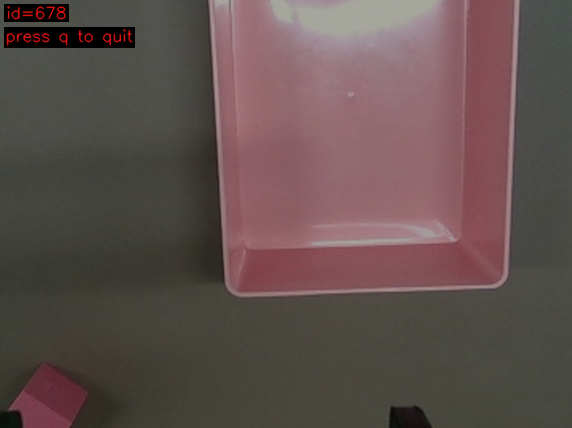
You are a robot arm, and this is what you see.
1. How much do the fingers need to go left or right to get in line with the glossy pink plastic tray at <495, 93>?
Should be 224 mm right.
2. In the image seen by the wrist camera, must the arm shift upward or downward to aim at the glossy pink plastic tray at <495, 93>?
Up, in its own frame.
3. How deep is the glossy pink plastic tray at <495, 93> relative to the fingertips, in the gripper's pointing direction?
372 mm along the approach axis.
